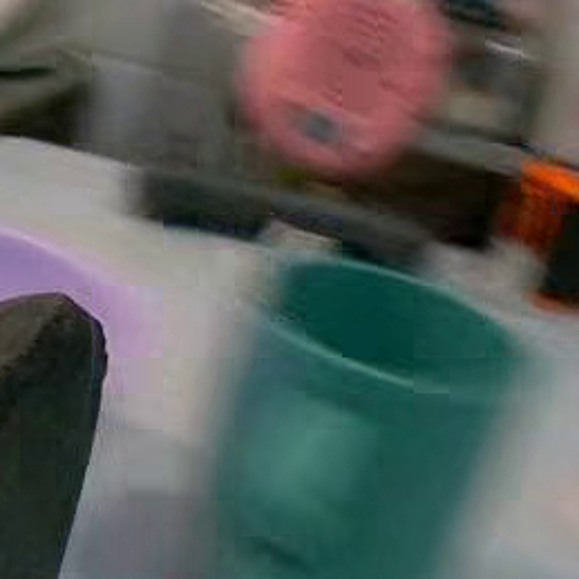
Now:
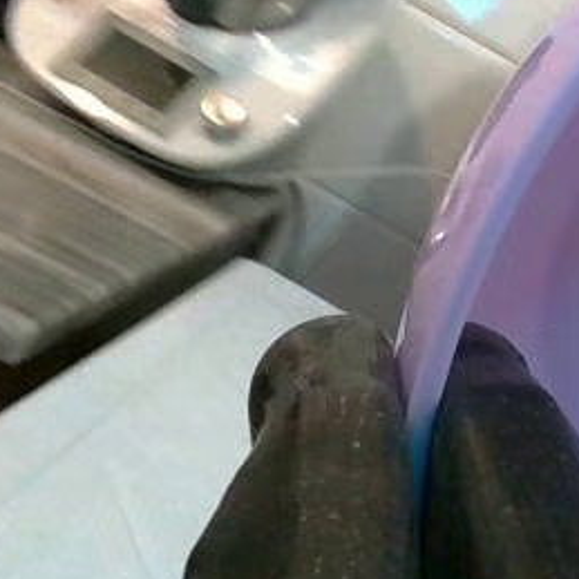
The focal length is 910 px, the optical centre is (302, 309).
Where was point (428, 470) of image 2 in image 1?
on the gripper
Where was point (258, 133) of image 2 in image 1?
out of view
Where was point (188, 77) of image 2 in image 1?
out of view
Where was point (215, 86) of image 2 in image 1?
out of view
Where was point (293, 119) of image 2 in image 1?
out of view
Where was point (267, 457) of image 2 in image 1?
on the gripper
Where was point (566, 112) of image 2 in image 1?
moved
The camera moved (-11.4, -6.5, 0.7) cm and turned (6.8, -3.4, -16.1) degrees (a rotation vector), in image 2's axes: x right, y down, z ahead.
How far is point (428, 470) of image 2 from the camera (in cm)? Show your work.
In image 1: it moves with the camera, so can't triangulate
Estimated depth ≈ 7.5 cm
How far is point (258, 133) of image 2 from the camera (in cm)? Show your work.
In image 1: out of view, so can't triangulate
Estimated depth ≈ 78.8 cm
